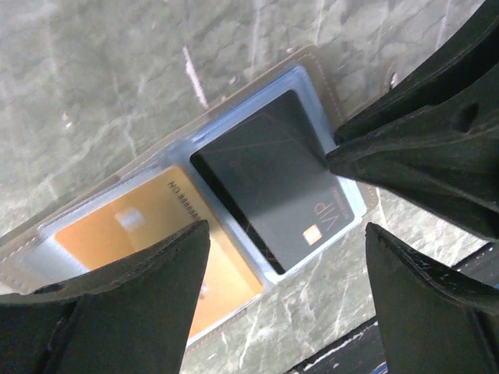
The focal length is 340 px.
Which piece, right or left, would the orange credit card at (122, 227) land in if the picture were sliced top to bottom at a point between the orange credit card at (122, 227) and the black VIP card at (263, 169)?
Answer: left
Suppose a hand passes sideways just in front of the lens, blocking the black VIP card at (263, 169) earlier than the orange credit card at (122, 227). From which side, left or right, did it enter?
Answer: right
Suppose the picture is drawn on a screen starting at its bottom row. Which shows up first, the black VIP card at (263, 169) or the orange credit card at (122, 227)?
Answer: the orange credit card
